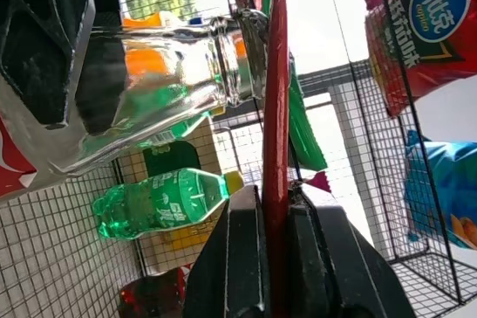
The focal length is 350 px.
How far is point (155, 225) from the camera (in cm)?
36.3
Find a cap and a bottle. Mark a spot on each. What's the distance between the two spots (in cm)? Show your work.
Cap: at (234, 179), depth ≈ 38.0 cm
Bottle: at (175, 199), depth ≈ 35.4 cm
Difference across the image ≈ 6.2 cm
Depth difference = 38.0 − 35.4 = 2.6 cm
Total distance = √(difference across the image² + depth difference²) = √(6.2² + 2.6²) = 6.7 cm
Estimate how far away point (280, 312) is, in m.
0.073
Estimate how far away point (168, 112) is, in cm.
11.0
